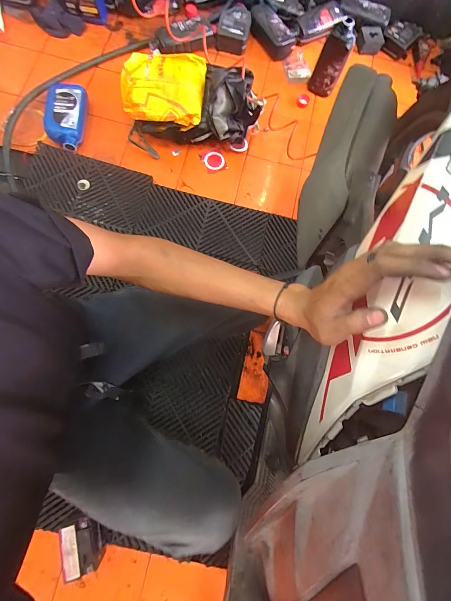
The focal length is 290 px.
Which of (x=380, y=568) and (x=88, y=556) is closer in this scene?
(x=380, y=568)

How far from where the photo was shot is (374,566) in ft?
0.81

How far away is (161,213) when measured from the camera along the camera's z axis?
914 mm

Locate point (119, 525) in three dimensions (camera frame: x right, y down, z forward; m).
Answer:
(-0.153, 0.324, 0.429)

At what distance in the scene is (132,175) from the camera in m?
0.91

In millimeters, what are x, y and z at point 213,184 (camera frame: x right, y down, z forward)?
(-40, -384, 943)

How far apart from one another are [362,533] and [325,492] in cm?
4.4

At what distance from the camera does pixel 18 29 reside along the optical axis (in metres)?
1.00

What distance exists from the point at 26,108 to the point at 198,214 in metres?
0.66

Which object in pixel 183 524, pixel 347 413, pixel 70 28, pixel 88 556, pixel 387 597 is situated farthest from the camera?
pixel 70 28

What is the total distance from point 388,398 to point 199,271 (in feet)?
0.84

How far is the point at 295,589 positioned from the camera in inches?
13.75

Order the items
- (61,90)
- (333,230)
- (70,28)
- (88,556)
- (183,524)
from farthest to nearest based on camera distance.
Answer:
(70,28)
(61,90)
(88,556)
(333,230)
(183,524)

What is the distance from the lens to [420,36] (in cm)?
105.3

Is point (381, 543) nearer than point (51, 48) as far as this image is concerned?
Yes

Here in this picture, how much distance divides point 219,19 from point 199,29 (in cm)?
17.1

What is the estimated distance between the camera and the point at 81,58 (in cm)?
103.5

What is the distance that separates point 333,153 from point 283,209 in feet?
1.19

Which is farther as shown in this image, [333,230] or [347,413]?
[333,230]

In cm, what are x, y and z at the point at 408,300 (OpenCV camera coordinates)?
(17.4, -0.1, 27.4)

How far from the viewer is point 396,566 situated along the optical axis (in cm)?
22.5

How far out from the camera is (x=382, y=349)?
290 mm

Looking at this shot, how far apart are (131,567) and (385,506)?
0.75 meters
